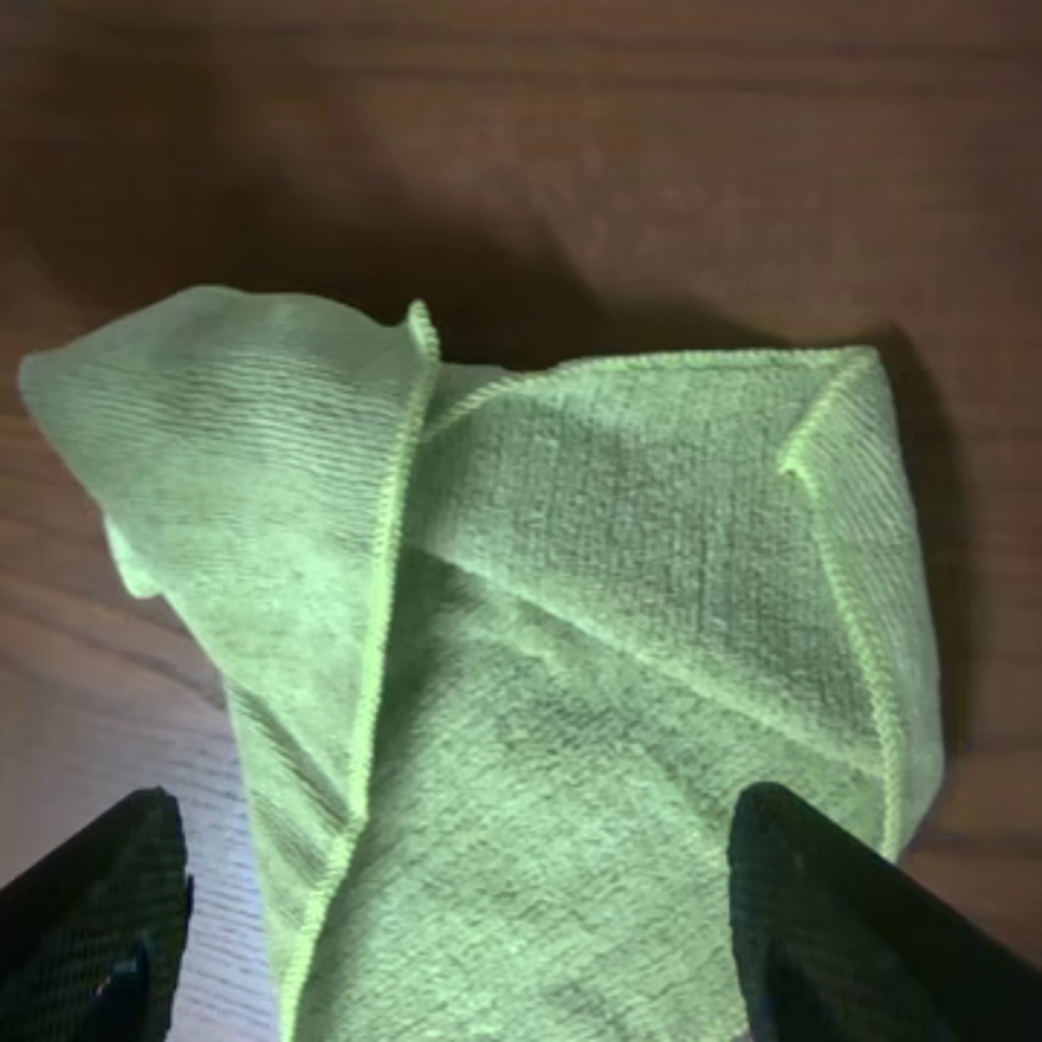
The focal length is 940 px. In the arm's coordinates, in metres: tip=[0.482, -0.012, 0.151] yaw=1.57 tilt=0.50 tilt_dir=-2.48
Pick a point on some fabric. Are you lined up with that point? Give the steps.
Fabric: at (542, 589)
Going straight down, the gripper lands at: (628, 642)
Offset right in the picture: about -0.020 m
Offset up in the picture: about 0.012 m
Picture right, in the arm's axes = (cos(yaw), sin(yaw)) = (cos(1.57), sin(1.57)) = (0.001, 1.000)
Picture up, in the arm's axes = (-sin(yaw), cos(yaw)) = (-1.000, 0.001)
Move = offset right * picture right + offset up * picture up = -0.020 * (0.001, 1.000) + 0.012 * (-1.000, 0.001) = (-0.012, -0.020) m
Goal = tip + move = (0.482, -0.012) + (-0.012, -0.020) = (0.470, -0.032) m
Distance to move = sqrt((-0.012)^2 + (-0.020)^2) = 0.023 m
Lined up (within 0.02 m)? 0.023 >= 0.02, so no
